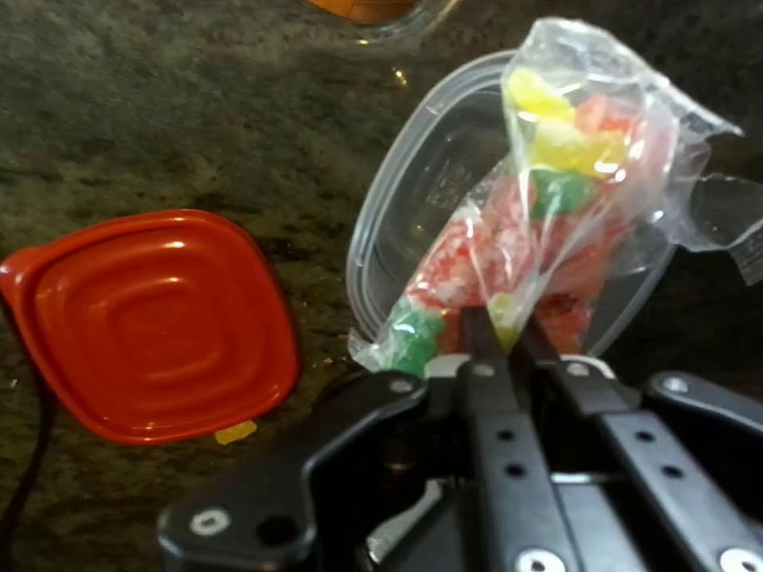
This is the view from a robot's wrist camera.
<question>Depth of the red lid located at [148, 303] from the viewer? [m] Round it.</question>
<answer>Around 0.36 m</answer>
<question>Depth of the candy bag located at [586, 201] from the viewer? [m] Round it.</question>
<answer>Around 0.15 m</answer>
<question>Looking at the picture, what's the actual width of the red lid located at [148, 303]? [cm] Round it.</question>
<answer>Around 16 cm</answer>
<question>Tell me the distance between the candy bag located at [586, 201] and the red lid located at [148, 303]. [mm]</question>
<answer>Around 289 mm</answer>
